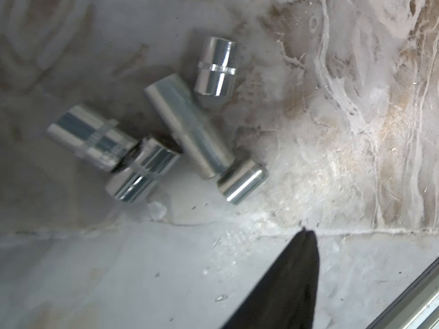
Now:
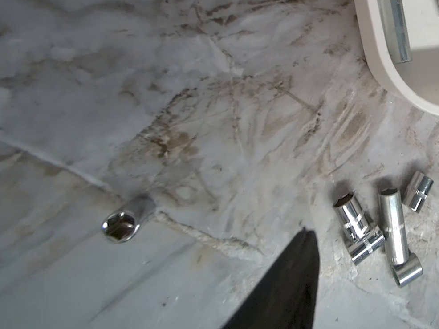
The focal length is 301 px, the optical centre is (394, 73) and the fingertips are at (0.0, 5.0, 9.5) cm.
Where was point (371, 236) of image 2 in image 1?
[146, 156]
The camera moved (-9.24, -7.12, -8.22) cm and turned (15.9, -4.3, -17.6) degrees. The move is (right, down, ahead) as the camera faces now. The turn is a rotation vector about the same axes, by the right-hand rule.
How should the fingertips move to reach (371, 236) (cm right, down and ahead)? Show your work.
Match in image 1: (146, 156)
Lens distortion: small
Without the rotation = (146, 156) rotated by (-15.9, 4.3, 17.6) degrees = (137, 164)
Shift in x = 137 − 371 = -234 px
Pixels from centre = 137 − 394 = -257 px
Depth = (focal length × move right − pixels from centre × move ahead) / shift = (301 × (-9.24) − (-257) × (-8.22)) / (-234) = (-2781.24 − 2112.54) / (-234) = -4893.78 / (-234) = 20.9 cm
Right of the camera ≈ -1.6 cm
Down from the camera ≈ 10.5 cm
Offset = (right, down, depth) − fingertips = (-1.6, 10.5, 20.9) − (0.0, 5.0, 9.5) = (-1.6, 5.5, 11.4) cm
Would the fingertips close on that exact spot? no
